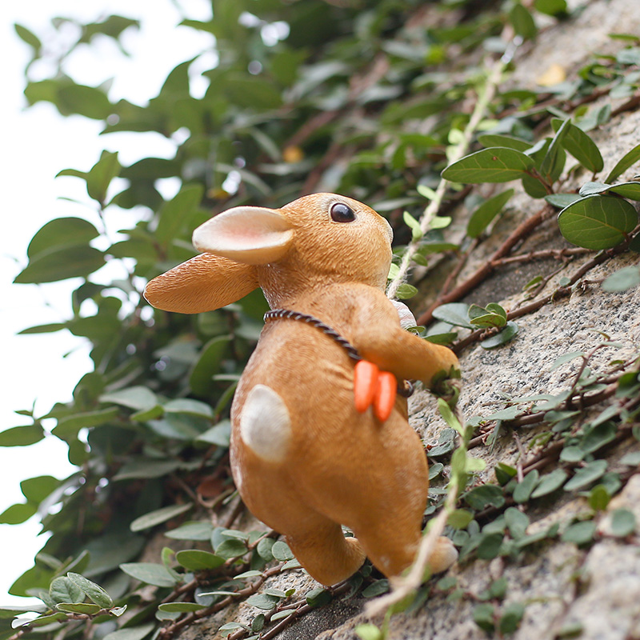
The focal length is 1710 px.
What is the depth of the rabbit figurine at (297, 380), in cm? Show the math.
Edges: (225, 210), (400, 574)
True span ~ 14.2 cm
Apparent span = sqrt((400 - 225)**2 + (574 - 210)**2) = 404 px
Distance = focal length * true span / apparent span = 1710 * 14.2 / 404 = 60.1 cm
